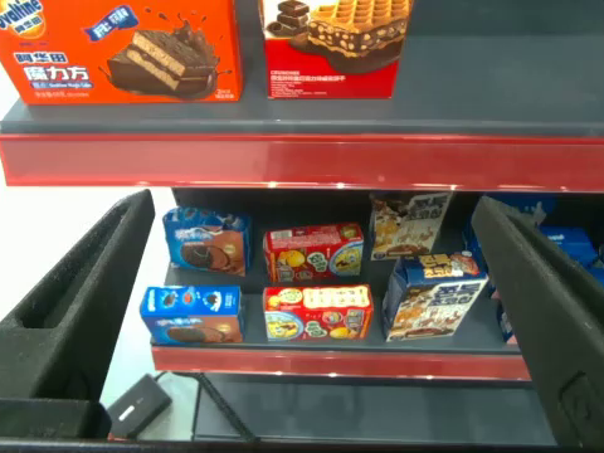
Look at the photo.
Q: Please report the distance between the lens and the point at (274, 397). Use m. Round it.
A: 0.86 m
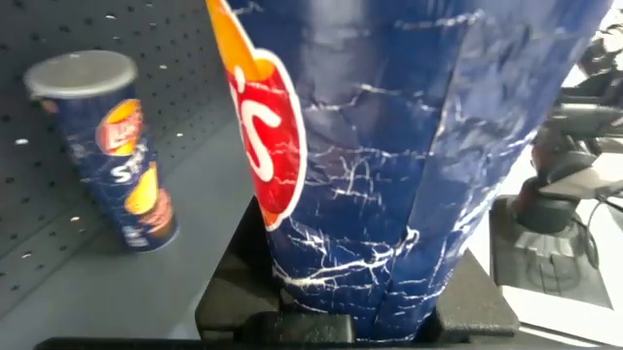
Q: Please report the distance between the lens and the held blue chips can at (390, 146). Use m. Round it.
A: 0.04 m
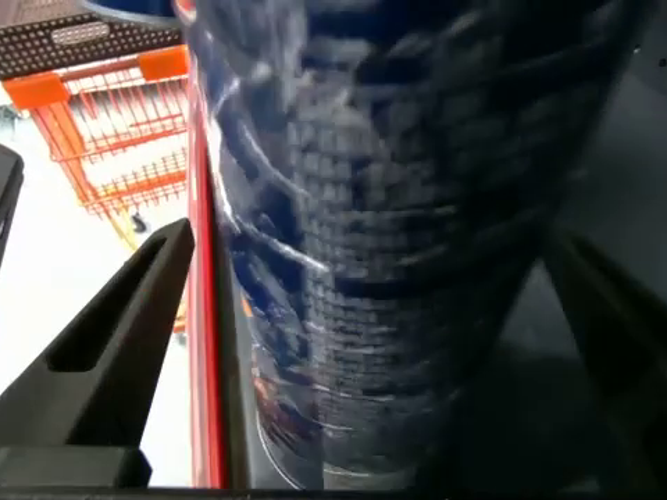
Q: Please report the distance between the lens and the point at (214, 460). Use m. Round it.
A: 0.18 m
